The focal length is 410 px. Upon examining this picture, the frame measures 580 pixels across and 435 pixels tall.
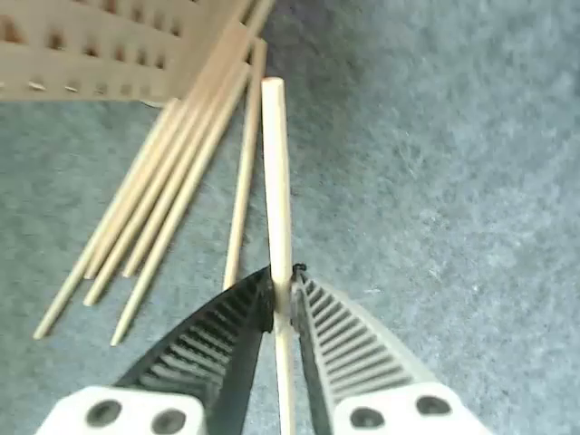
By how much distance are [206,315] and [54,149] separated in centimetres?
18.3

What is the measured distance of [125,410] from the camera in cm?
7.2

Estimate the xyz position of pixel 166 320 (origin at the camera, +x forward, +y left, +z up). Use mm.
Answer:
(251, 76, -62)

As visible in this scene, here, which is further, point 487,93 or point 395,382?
point 487,93

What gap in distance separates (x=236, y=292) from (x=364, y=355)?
43 mm

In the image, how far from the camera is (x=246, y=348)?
104 mm

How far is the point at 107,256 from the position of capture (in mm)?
247

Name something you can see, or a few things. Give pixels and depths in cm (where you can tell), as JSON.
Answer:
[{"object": "held chopstick", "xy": [275, 181]}, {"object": "loose chopsticks", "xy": [155, 226], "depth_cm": 23.1}]

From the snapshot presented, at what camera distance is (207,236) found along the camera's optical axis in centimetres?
23.0

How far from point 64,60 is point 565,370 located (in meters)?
0.258

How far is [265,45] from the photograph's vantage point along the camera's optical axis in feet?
0.638

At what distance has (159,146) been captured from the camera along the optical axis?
21.7cm

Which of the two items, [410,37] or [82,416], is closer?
[82,416]

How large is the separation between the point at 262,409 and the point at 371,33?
0.218 m

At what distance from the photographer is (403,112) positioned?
19.1 cm

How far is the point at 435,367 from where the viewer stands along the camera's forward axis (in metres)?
0.222

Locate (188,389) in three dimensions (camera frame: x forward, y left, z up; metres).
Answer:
(0.082, 0.020, -0.034)

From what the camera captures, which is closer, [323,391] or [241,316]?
[323,391]
